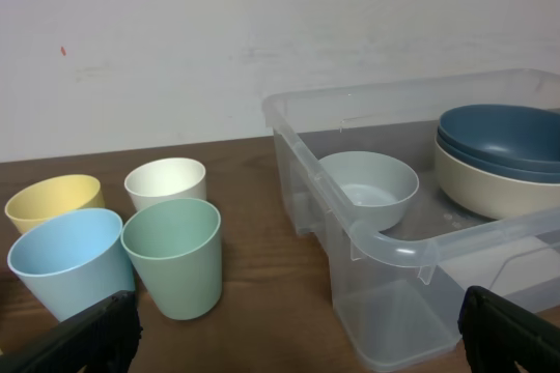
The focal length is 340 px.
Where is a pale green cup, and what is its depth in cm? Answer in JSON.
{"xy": [171, 232], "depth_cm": 30.8}
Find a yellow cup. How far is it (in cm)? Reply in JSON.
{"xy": [65, 193], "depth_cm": 33.6}
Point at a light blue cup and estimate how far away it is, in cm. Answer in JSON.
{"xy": [67, 276], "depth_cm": 23.1}
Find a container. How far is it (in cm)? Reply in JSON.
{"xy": [542, 257], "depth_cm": 21.8}
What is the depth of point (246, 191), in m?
0.465
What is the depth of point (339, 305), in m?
0.278
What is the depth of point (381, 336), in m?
0.220
